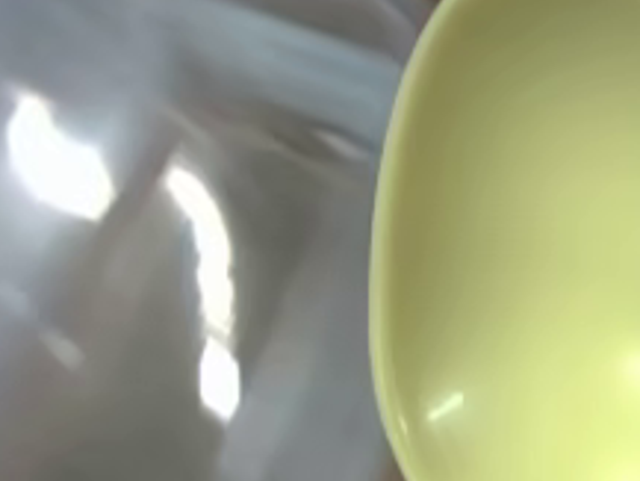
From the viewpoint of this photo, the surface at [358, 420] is 30.9 centimetres away.
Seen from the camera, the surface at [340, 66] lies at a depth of 35.4 centimetres.
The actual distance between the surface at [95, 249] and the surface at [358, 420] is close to 11.8 centimetres.
